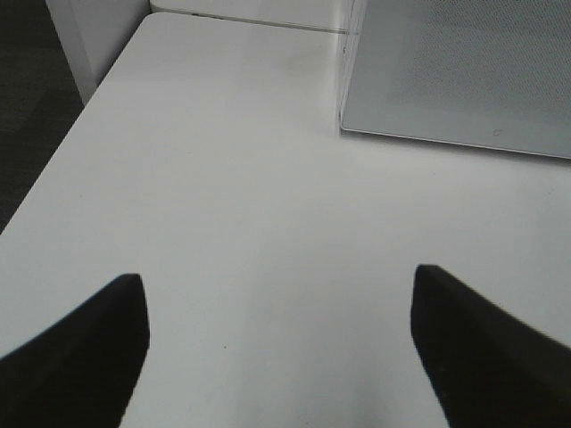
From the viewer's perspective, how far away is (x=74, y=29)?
546 mm

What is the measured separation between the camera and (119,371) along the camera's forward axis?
0.10 m

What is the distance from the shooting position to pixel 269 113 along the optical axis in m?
0.56

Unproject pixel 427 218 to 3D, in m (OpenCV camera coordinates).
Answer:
(0.150, 0.025, 0.460)

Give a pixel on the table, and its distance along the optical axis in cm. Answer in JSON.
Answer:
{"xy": [232, 179], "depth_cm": 48.4}

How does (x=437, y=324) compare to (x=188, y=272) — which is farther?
(x=188, y=272)

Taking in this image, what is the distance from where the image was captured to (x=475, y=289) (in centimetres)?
40.7

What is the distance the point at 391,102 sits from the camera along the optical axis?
48.6 cm

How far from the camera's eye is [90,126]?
0.53 meters

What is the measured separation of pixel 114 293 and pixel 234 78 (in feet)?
1.77

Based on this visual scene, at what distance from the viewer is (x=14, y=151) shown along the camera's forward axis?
156.9 cm

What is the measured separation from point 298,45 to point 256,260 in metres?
0.39

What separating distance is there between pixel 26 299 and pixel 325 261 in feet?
0.87

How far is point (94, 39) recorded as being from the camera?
22.97 inches

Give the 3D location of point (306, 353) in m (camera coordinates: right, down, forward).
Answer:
(0.018, 0.129, 0.359)

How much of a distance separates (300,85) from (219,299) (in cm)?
33.6

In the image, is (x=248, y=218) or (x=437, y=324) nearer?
(x=437, y=324)

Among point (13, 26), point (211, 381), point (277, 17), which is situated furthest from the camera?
point (13, 26)
